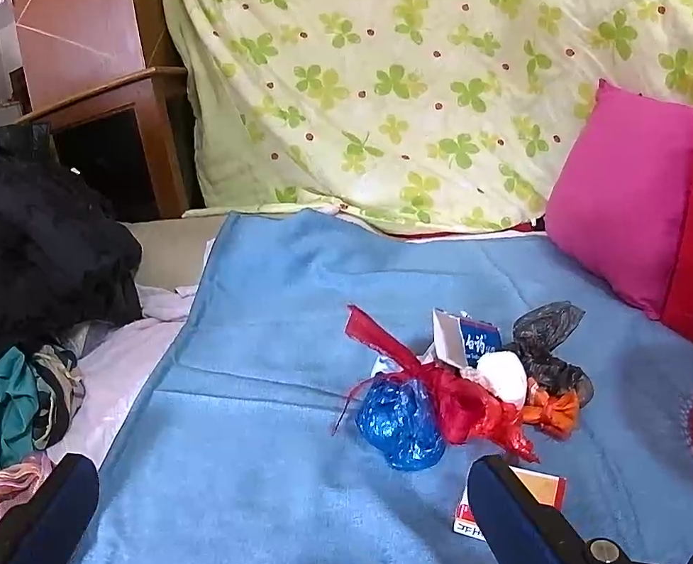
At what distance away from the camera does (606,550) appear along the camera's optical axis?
6.2 cm

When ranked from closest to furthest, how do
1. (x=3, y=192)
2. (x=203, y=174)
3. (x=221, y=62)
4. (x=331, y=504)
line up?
(x=331, y=504) < (x=3, y=192) < (x=221, y=62) < (x=203, y=174)

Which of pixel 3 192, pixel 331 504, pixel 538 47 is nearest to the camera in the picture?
pixel 331 504

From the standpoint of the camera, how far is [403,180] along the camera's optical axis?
0.99m

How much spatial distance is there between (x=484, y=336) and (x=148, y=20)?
1.03 m

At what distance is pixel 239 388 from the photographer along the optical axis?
0.49 metres

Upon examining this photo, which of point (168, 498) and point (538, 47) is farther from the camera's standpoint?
point (538, 47)

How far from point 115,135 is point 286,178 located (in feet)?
1.48

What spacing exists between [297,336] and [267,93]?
2.190 ft

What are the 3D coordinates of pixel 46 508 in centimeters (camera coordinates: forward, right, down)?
(6.5, -6.1, 4.6)

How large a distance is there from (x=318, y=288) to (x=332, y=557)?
0.47 m

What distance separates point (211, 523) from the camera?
12.78 inches

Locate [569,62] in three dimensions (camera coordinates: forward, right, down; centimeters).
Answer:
(78.2, 50.7, -49.1)

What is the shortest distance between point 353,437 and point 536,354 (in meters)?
0.21

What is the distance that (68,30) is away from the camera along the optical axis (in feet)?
2.61

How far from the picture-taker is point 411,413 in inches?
14.43

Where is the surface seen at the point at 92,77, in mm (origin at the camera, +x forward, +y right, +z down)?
(851, -592, -528)

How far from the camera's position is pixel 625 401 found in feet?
1.34

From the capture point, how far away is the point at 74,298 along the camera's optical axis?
545 mm

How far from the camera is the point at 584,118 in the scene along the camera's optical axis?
2.720ft

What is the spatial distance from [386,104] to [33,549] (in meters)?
1.11

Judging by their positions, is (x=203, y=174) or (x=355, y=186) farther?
(x=203, y=174)
